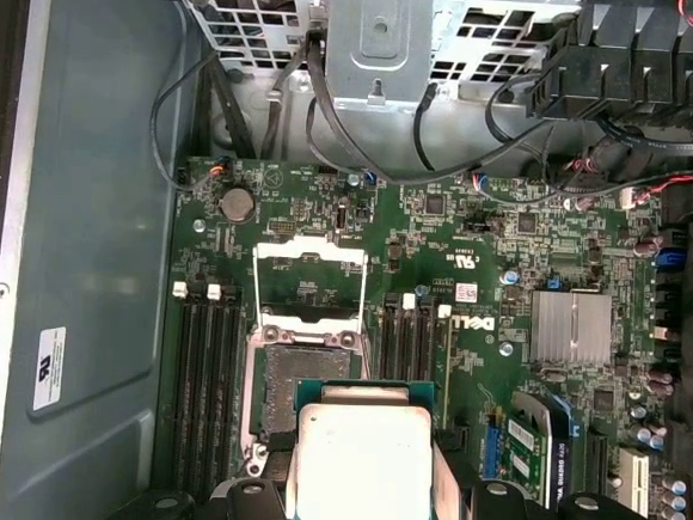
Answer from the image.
The cpu at (363, 466) closer than pixel (513, 405)? Reply YES or NO.

YES

distance from camera to the empty socket at (282, 378)?

approx. 28.7 cm

How far are pixel (679, 69) and the green motherboard at (483, 242) from each other?

approx. 12.9 cm

The green motherboard at (483, 242) is it farther from camera than pixel (115, 220)? Reply YES or NO.

YES

